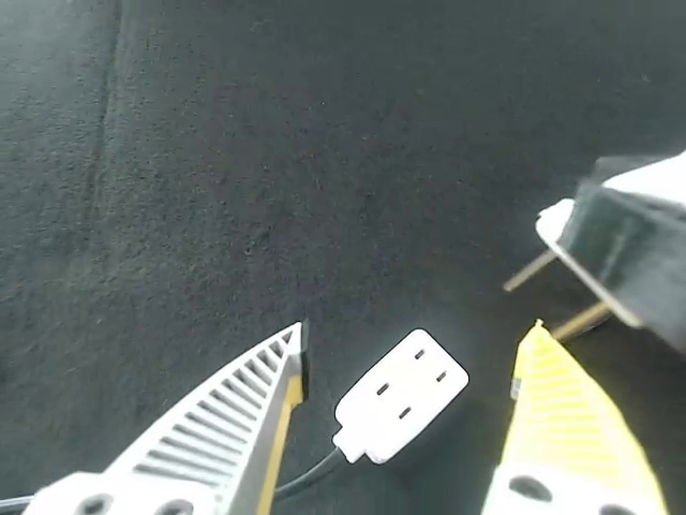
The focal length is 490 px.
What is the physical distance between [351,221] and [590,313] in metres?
0.128

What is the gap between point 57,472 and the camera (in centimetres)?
19.6

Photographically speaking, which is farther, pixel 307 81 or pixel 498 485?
pixel 307 81

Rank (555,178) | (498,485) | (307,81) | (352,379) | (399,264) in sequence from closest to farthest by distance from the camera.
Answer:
(498,485) < (352,379) < (399,264) < (555,178) < (307,81)

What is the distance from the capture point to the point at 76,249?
0.813 feet

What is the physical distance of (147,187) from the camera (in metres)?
0.269

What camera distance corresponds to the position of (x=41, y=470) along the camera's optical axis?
0.196 meters

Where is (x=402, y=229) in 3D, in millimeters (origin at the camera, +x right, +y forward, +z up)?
(39, 262, 12)

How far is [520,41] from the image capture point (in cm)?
34.9

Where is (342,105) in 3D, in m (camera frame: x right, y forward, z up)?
(0.007, 0.308, 0.092)

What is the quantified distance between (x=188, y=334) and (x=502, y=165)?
199 millimetres

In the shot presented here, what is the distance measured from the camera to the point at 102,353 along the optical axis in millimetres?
221

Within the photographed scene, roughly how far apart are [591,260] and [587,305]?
171 millimetres

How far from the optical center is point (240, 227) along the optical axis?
25.8cm

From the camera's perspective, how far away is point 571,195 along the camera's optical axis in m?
0.280

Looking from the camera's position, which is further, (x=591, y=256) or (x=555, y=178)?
(x=555, y=178)

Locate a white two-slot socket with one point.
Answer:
[403,397]

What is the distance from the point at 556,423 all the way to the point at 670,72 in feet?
1.170
